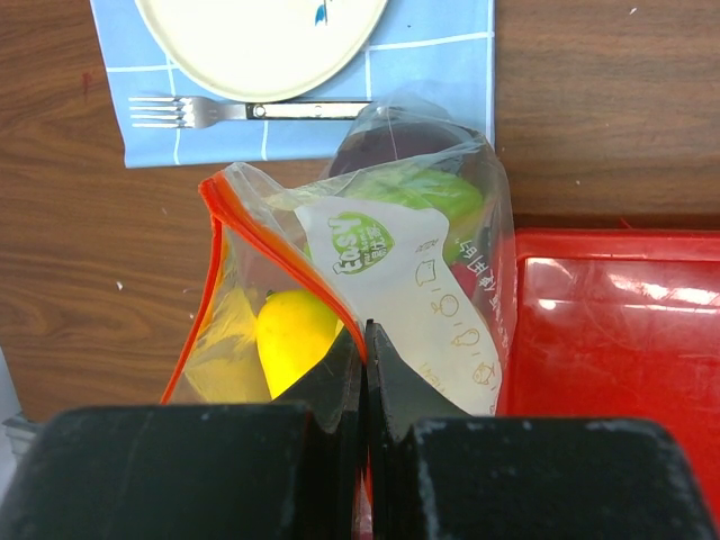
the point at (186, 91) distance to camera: 0.344 m.
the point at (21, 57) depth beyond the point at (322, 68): 0.088 m.
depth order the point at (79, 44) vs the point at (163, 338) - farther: The point at (163, 338).
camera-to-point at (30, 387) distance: 0.557 m.
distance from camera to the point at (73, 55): 0.370 m.
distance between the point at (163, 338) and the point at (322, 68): 0.310 m.
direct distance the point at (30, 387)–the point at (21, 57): 0.395 m.
